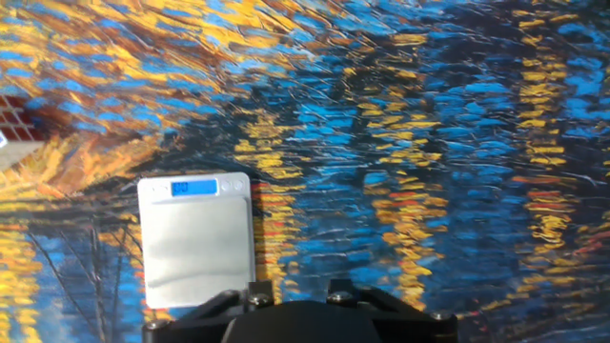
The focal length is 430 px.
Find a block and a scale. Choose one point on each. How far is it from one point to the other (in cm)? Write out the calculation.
Block: pixel (22, 139), depth ≈ 38.3 cm
Scale: pixel (195, 211), depth ≈ 41.0 cm
Offset across the image ≈ 16.1 cm
Depth offset = 41.0 - 38.3 = 2.7 cm
Total distance = sqrt(offset across the image^2 + depth offset^2) = sqrt(16.1^2 + 2.7^2) = 16.3 cm
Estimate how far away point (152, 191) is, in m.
0.409
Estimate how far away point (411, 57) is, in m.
0.416
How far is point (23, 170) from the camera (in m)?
0.416
